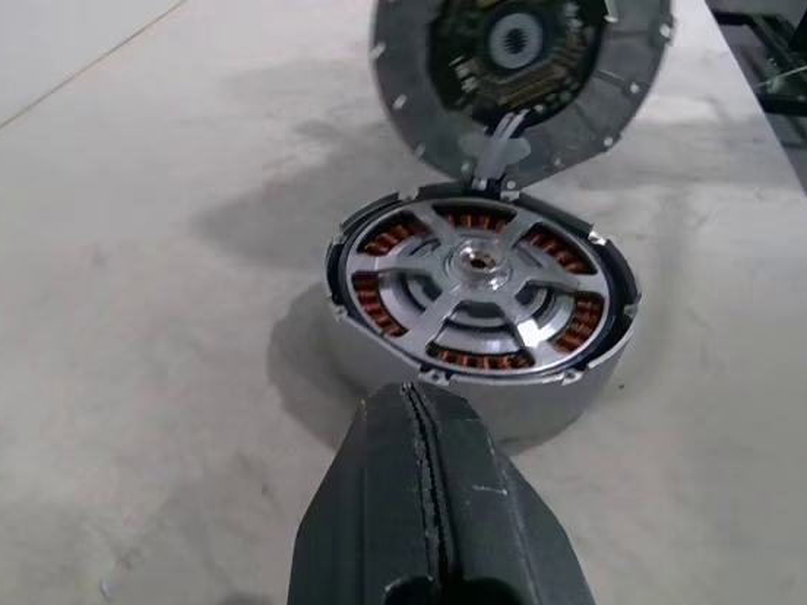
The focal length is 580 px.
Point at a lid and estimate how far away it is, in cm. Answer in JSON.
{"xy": [509, 91], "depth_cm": 16.7}
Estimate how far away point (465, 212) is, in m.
0.173
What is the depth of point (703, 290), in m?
0.190
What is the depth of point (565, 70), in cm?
16.3
